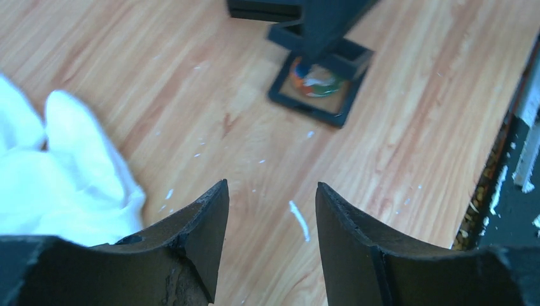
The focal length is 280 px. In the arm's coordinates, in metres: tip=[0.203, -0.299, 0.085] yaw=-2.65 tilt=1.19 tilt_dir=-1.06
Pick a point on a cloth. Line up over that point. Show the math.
Cloth: at (74, 197)
Spot straight below the gripper: (276, 204)
Error right in the image ~ -0.136 m
Error up in the image ~ -0.002 m
Image right, in the arm's axes = (cos(yaw), sin(yaw)) = (cos(-2.65), sin(-2.65)) = (-0.882, -0.472)
Image up, in the arm's axes = (-sin(yaw), cos(yaw)) = (0.472, -0.882)
Move = error right * image right + error up * image up = -0.136 * (-0.882, -0.472) + (-0.002) * (0.472, -0.882) = (0.119, 0.066) m
Target = tip + move = (0.203, -0.299) + (0.119, 0.066) = (0.322, -0.233) m
Length of the move = sqrt(0.119**2 + 0.066**2) = 0.136 m
Lined up already (within 0.02 m)? 0.136 >= 0.02, so no
